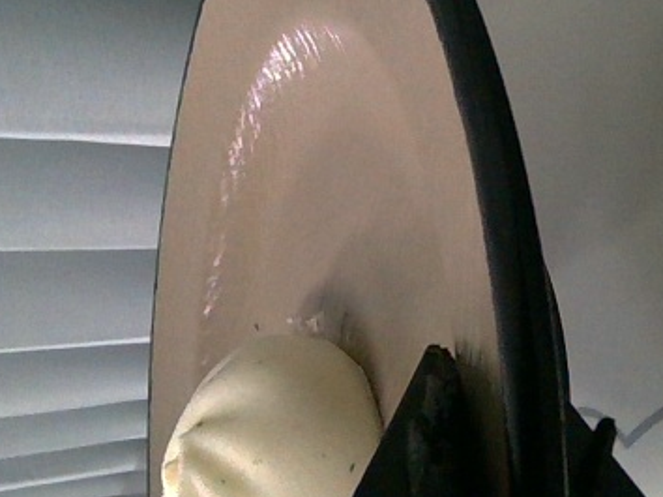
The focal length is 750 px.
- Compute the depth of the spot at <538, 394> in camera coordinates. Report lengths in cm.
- About 6.9 cm
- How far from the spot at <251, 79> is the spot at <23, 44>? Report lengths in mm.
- About 181 mm
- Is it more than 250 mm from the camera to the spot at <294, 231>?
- No
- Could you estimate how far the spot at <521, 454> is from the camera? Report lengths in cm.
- About 6.9 cm
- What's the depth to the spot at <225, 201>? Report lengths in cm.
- About 23.2 cm
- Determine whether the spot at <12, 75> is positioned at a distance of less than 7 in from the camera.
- No
